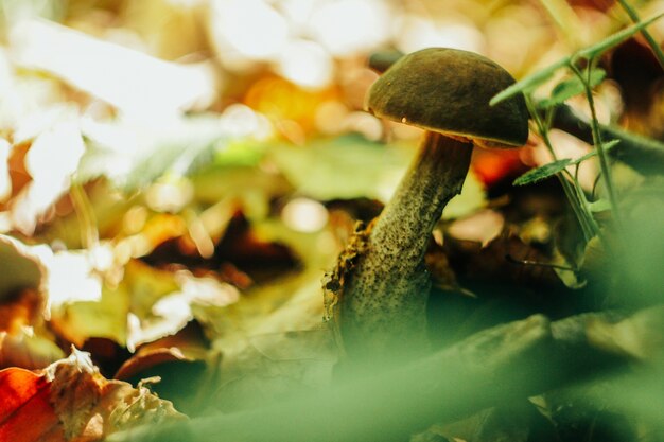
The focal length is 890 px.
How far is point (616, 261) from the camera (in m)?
0.319
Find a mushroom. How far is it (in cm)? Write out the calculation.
Location: (420, 192)
Endpoints: (363, 357), (469, 52)
Span in the image = √((469 - 363)² + (357 - 52)²) = 323 px
Physical span ≈ 12.5 cm
Depth = focal length · physical span / span in the image = 890 · 12.5 / 323 = 34.4 cm
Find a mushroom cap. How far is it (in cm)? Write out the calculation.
Location: (451, 96)
Endpoints: (379, 80), (527, 118)
Span in the image = √((527 - 379)² + (118 - 80)²) = 153 px
Physical span ≈ 5.4 cm
Depth = focal length · physical span / span in the image = 890 · 5.4 / 153 = 31.4 cm
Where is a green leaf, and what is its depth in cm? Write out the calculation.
Location: (529, 82)
Endpoints: (489, 104), (571, 58)
Span in the image = √((571 - 489)² + (104 - 58)²) = 94 px
Physical span ≈ 2.8 cm
Depth = focal length · physical span / span in the image = 890 · 2.8 / 94 = 26.5 cm
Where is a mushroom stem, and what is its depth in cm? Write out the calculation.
Location: (401, 257)
Endpoints: (363, 358), (446, 136)
Span in the image = √((446 - 363)² + (358 - 136)²) = 237 px
Physical span ≈ 9.3 cm
Depth = focal length · physical span / span in the image = 890 · 9.3 / 237 = 34.9 cm
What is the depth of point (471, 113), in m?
0.310
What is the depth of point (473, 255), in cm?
37.7
